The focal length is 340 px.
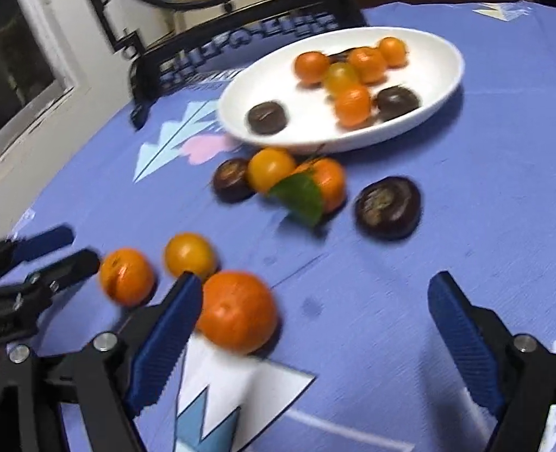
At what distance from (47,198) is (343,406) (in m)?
0.50

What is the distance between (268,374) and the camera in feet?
0.56

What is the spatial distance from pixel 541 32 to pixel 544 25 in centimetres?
3.8

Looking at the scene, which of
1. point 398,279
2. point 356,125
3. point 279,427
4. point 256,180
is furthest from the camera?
point 356,125

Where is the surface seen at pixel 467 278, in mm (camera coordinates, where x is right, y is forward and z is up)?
(104, 164, -32)

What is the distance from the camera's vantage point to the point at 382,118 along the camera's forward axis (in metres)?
0.26

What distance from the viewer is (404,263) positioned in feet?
0.61

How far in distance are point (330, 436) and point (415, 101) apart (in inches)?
9.67

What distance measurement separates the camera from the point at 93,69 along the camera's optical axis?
1140 millimetres

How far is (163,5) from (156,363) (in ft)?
1.67

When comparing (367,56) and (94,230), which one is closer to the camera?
(367,56)

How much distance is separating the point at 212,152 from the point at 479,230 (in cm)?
26.6

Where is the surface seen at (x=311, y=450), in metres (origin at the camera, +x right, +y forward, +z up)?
(0.013, 0.137, -0.111)

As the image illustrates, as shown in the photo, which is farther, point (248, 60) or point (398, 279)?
point (248, 60)

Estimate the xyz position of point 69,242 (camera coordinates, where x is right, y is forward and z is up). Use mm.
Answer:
(-179, 246, -20)

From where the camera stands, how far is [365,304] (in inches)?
7.06

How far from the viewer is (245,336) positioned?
0.537ft

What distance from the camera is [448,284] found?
98 millimetres

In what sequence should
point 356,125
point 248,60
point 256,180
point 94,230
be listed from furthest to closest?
point 248,60 > point 94,230 > point 356,125 > point 256,180

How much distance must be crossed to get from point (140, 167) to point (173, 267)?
0.21m

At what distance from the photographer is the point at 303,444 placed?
0.460ft

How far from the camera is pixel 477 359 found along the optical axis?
0.07 m

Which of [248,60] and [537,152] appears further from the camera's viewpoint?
[248,60]
